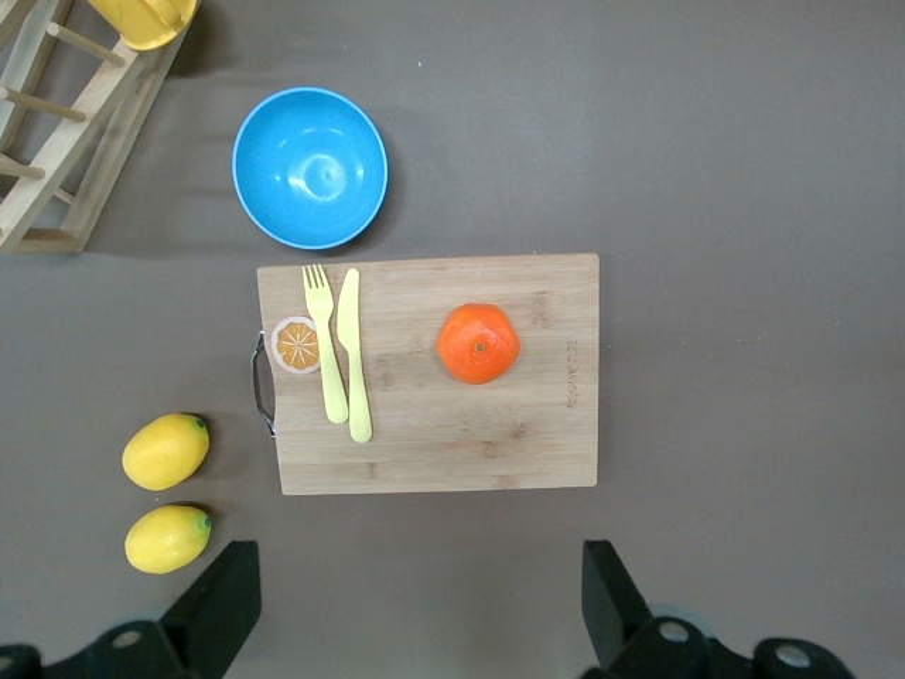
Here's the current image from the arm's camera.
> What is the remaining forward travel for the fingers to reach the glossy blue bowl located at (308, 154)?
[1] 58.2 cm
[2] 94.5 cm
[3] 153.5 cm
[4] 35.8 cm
4
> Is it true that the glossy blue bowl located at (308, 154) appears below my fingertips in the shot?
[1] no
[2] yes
1
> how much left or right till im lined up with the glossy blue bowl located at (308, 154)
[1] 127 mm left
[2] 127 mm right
1
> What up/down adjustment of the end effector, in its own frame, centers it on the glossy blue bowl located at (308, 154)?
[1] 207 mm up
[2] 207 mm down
1
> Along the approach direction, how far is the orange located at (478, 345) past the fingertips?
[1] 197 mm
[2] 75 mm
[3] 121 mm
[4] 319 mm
4
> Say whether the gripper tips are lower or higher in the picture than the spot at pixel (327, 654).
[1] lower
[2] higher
2
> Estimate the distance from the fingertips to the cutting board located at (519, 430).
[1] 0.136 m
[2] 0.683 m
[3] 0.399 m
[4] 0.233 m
3
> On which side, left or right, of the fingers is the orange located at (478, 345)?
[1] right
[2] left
1
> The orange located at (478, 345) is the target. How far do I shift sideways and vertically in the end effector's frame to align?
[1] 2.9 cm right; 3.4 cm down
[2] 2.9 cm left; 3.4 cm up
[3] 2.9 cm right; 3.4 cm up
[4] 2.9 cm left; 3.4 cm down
3
